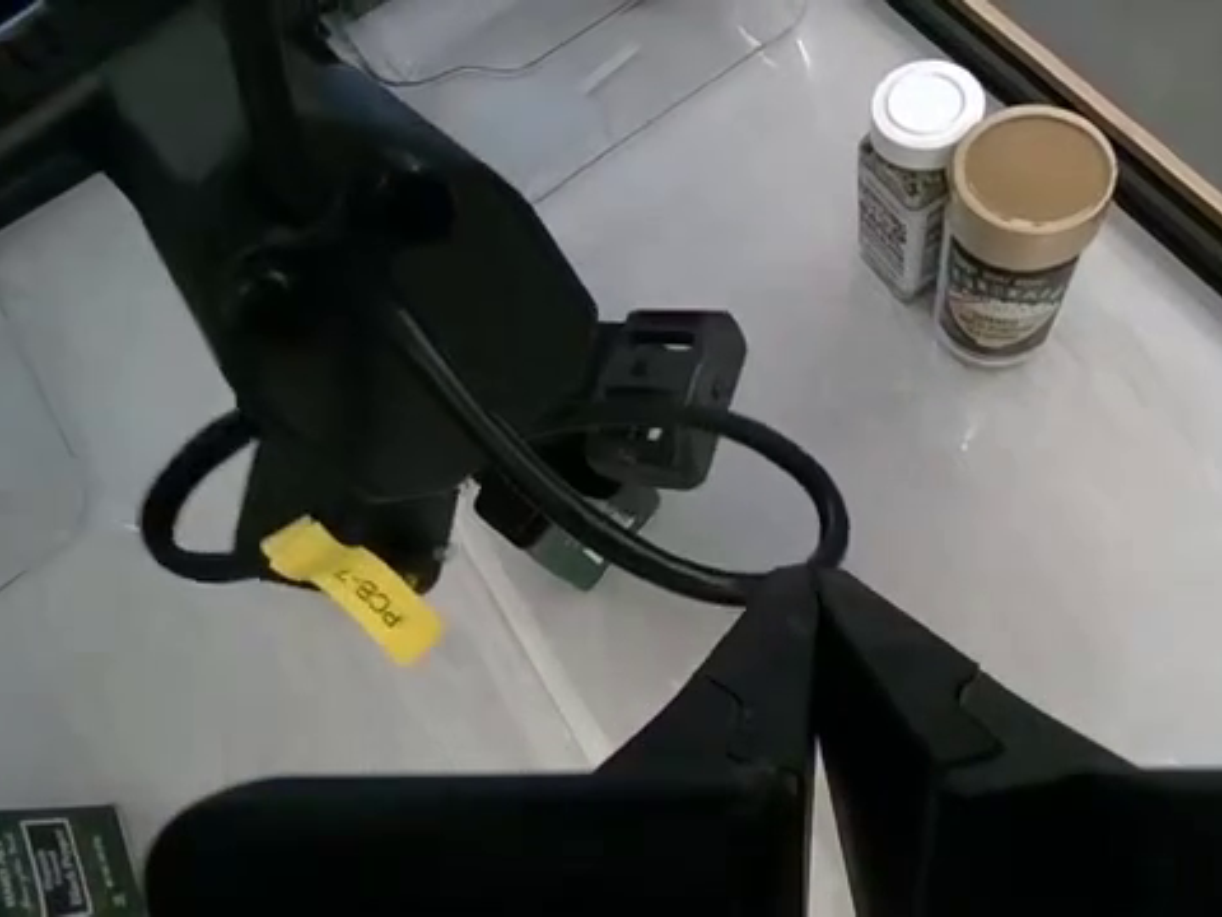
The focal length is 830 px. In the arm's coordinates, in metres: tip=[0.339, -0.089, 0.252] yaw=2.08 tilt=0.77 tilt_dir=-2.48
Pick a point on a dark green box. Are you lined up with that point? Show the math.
Dark green box: pixel (3, 864)
Going straight down, the gripper lands at: (851, 741)
Offset right in the image ≈ -0.316 m
Offset up in the image ≈ -0.046 m
Image right, in the arm's axes = (cos(yaw), sin(yaw)) = (cos(2.08), sin(2.08)) = (-0.487, 0.873)
Image up, in the arm's axes = (-sin(yaw), cos(yaw)) = (-0.873, -0.487)
Move = offset right × image right + offset up × image up = -0.316 × (-0.487, 0.873) + (-0.046) × (-0.873, -0.487) = (0.194, -0.253) m
Goal = tip + move = (0.339, -0.089) + (0.194, -0.253) = (0.533, -0.342) m
Distance to move = √(0.194² + (-0.253)²) = 0.319 m
Lined up (within 0.02 m)? 0.319 ≥ 0.02, so no
